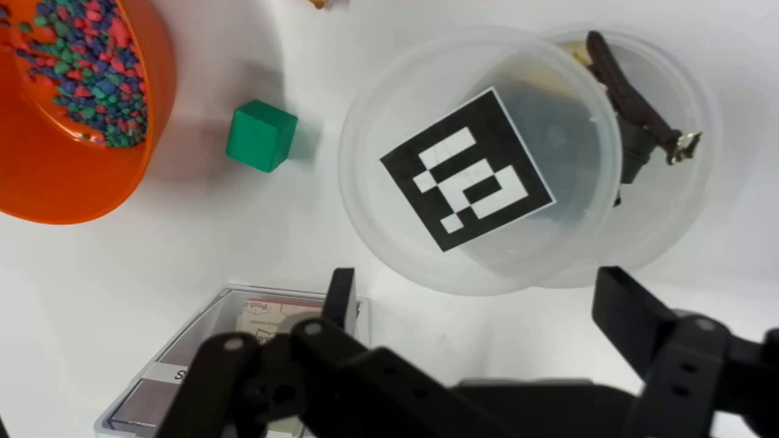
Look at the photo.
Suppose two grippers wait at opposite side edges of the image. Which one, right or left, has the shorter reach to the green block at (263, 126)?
left
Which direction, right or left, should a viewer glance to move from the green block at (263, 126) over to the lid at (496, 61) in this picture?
right
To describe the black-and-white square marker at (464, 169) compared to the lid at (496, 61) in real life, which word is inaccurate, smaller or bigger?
bigger
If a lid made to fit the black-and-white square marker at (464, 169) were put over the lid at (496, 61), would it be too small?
yes
